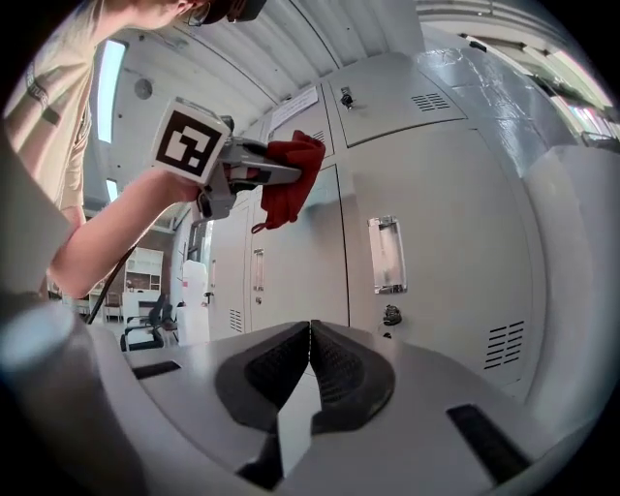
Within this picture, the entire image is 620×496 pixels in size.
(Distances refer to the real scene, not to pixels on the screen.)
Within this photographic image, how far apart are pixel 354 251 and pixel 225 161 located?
0.698 ft

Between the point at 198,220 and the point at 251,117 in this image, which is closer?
the point at 198,220

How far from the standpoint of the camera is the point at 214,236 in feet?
1.793

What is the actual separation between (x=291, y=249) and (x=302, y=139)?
0.202 meters

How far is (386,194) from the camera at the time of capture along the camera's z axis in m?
0.208

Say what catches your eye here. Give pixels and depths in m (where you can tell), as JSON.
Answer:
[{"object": "label holder", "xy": [385, 254], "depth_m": 0.187}, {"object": "locker doors", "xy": [446, 175]}]

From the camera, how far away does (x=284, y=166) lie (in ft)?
0.613

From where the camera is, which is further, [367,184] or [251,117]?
[251,117]

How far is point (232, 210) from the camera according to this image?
19.29 inches

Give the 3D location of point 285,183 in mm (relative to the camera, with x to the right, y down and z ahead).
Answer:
(-41, -104, 222)

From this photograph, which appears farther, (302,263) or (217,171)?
(302,263)

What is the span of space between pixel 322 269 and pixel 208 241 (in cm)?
297.3

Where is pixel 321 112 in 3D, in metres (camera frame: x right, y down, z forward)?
(0.028, -0.387, 0.330)

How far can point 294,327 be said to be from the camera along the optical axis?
9.4 centimetres

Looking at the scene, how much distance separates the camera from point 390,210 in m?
0.195

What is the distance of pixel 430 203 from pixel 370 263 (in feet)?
0.402

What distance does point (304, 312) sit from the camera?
0.262 meters

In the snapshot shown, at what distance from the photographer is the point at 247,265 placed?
0.382 metres
